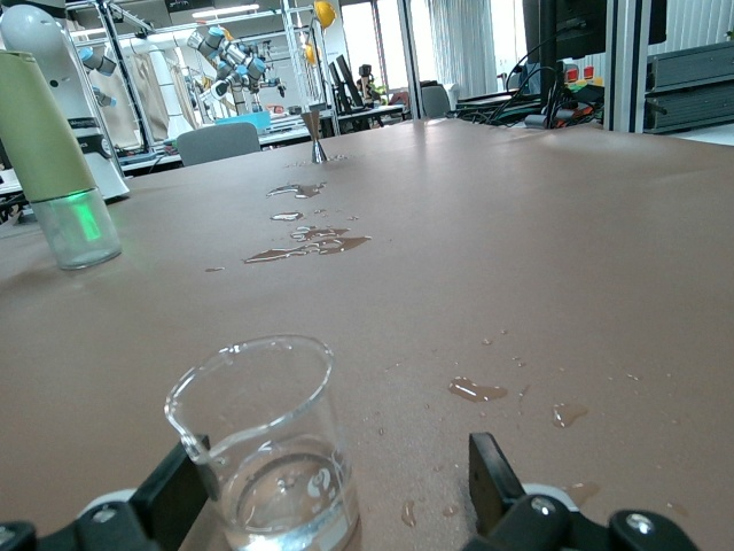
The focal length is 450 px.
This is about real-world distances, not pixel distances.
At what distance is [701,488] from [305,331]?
0.209 meters

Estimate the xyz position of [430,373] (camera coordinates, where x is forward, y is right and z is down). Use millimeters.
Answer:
(221, 30, 48)

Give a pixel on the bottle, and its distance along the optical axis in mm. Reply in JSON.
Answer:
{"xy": [52, 150], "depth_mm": 481}

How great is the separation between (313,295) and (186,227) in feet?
1.284

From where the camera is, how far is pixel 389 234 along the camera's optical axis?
443 millimetres

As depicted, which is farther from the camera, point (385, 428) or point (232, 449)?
point (385, 428)

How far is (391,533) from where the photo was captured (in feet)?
0.474

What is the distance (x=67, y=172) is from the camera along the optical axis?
1.619ft

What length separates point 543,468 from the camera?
15.8cm

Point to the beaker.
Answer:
[271,455]

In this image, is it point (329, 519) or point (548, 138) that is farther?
point (548, 138)

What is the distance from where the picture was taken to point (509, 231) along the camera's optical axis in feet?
1.293

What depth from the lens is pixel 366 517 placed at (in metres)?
0.152

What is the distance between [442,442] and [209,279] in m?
0.301

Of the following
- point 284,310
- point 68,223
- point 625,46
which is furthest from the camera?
point 625,46

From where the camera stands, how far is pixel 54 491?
0.188 metres

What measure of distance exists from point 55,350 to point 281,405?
0.261 meters

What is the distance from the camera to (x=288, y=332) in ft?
0.942

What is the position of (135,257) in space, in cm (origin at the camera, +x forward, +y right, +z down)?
(53.0, -28.1, -2.4)
